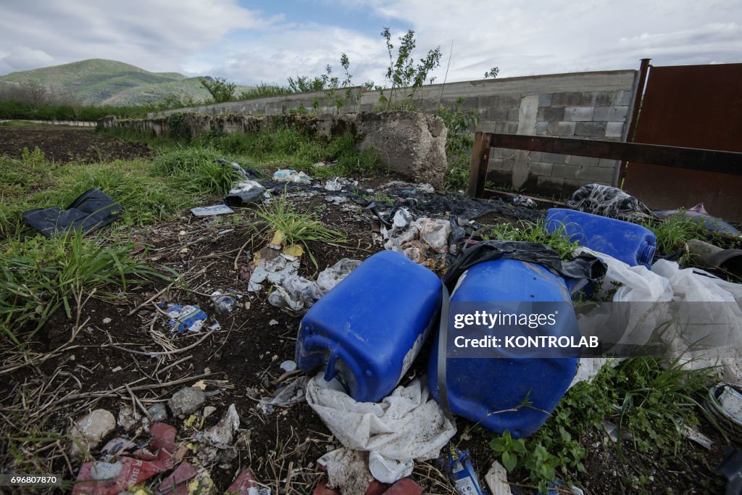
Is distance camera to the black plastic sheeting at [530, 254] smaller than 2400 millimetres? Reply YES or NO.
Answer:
YES
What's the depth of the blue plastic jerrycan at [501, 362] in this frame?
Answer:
around 82.5 centimetres
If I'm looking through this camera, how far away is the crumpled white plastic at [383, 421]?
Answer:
around 83.5 centimetres
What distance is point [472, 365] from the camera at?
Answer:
around 84.8 centimetres
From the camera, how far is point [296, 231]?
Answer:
around 138.0 centimetres
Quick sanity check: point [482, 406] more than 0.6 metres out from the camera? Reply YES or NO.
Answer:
YES
